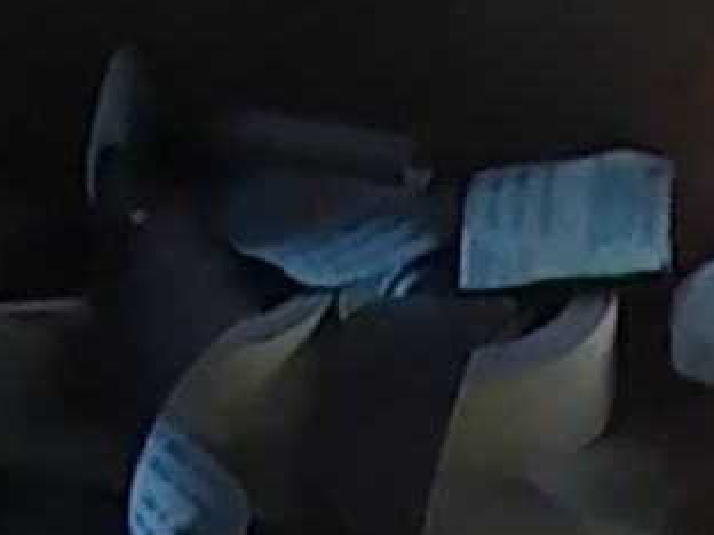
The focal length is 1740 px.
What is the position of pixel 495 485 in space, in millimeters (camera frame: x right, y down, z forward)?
(93, 147, 1172)

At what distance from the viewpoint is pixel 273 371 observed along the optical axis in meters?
1.214

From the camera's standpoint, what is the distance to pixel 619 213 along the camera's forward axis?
1225 millimetres

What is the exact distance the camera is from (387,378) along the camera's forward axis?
1.213 m

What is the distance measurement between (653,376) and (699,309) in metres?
0.059

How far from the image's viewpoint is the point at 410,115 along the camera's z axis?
1237 millimetres

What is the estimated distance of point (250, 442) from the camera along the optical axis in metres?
1.227

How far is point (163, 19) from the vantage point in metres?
1.255

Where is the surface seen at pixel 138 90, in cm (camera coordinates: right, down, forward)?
(-16.2, -13.1, 128.6)

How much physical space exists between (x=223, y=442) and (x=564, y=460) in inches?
9.39

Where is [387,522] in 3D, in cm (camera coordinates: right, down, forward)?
(2.2, 18.7, 127.0)

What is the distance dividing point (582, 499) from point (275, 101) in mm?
351

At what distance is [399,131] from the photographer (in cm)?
124.5

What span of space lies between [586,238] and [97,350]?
1.220 feet

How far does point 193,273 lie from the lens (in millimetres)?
1281

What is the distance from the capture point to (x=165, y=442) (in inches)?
47.72
